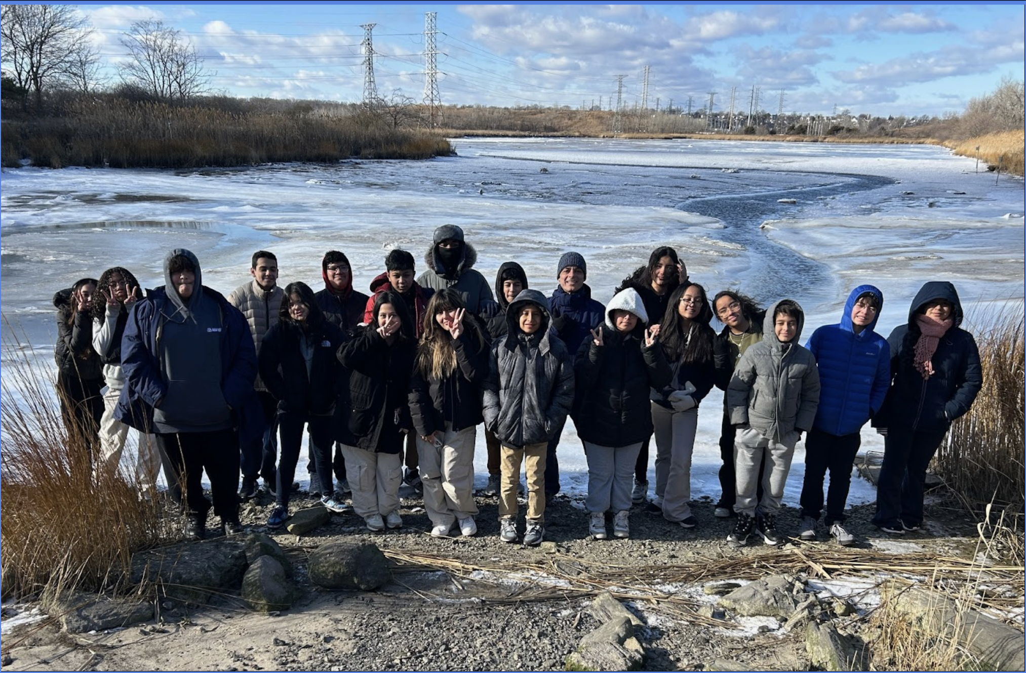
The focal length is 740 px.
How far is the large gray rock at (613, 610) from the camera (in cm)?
341.2
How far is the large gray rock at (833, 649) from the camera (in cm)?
308.0
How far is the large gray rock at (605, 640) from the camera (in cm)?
303.7
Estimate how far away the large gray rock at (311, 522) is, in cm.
435.9
